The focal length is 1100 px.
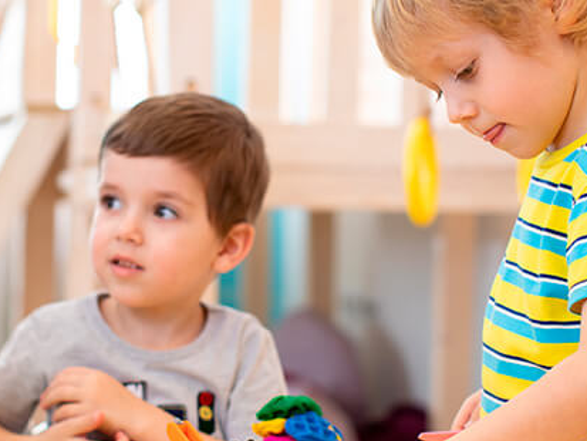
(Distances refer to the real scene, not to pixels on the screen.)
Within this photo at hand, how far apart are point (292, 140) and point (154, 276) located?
40.1 inches

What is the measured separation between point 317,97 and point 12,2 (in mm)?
738

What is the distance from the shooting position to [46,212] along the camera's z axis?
2.58m

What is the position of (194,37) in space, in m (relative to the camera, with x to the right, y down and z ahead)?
(-0.17, -0.30, 1.82)

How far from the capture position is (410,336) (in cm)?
321

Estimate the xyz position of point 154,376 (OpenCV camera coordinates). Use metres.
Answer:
(-0.15, 0.17, 1.20)

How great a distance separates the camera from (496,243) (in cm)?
286

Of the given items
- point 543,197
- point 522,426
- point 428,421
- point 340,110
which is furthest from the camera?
point 428,421

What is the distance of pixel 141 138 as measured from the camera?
1.21m

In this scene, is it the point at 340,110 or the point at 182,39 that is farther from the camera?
the point at 340,110

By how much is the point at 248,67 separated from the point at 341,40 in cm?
21

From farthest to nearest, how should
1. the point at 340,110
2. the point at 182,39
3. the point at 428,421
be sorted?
1. the point at 428,421
2. the point at 340,110
3. the point at 182,39

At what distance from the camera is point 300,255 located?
11.9 ft

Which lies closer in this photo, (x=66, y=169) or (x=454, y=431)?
(x=454, y=431)

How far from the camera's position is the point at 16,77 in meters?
2.39

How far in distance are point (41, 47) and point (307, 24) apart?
2.63 ft

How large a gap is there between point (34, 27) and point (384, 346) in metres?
1.48

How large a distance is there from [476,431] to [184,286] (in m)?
0.52

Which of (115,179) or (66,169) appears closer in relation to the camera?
(115,179)

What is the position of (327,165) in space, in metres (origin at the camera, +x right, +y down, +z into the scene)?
(0.07, -0.11, 2.23)

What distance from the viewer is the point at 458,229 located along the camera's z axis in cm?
286

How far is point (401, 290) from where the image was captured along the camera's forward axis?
10.7 feet

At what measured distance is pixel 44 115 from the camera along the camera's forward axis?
92.3 inches
